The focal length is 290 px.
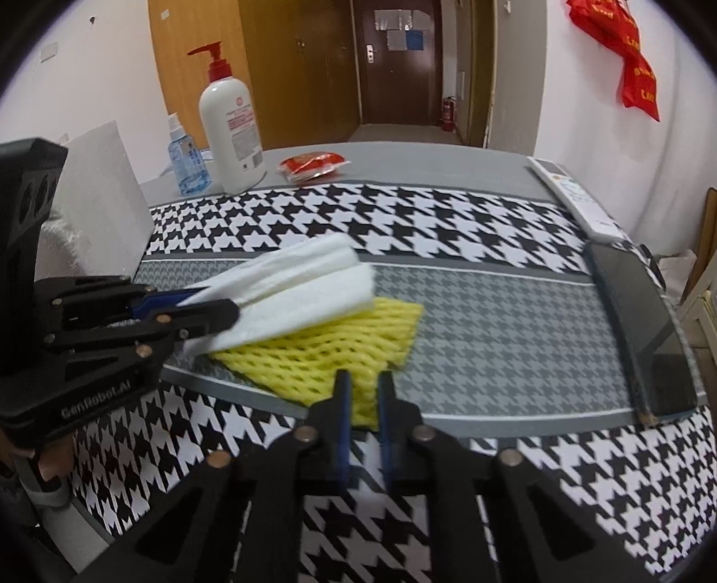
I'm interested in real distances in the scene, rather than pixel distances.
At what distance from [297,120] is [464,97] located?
1788 mm

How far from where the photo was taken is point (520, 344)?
0.144 m

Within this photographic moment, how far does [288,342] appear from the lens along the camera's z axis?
14.6 centimetres

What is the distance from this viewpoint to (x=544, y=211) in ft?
0.793

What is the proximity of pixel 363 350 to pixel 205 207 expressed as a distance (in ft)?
0.961

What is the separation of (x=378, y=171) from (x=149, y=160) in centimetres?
150.2

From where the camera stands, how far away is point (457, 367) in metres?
0.139

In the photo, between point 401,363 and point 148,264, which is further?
point 148,264

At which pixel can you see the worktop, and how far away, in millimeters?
[502, 323], 155 millimeters

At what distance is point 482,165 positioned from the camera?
0.323 metres

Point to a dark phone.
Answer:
[641,328]

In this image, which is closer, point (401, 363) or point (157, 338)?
point (157, 338)

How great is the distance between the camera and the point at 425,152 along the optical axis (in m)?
0.358

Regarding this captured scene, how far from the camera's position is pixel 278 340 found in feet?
0.483

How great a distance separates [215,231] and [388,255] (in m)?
0.178

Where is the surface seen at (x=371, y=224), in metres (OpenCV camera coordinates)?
(0.011, -0.056, 0.235)

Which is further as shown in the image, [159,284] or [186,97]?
[186,97]

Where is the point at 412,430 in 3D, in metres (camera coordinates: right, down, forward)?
(0.017, 0.042, 0.078)

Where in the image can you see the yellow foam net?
[316,352]

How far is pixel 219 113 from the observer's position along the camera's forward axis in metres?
0.239
